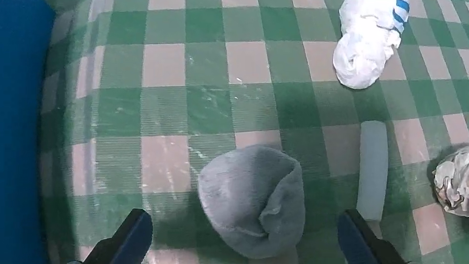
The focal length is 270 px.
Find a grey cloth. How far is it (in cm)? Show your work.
Pixel: (251, 190)
Opposite edges: (203, 208), (304, 196)
Size in the image = √((304 - 203)² + (208 - 196)²) = 102 px
True size ≈ 4.8 cm
Depth = focal length · true size / size in the image = 270 · 4.8 / 102 = 12.7 cm
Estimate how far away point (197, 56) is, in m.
0.187
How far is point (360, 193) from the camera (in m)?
0.161
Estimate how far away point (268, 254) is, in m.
0.127
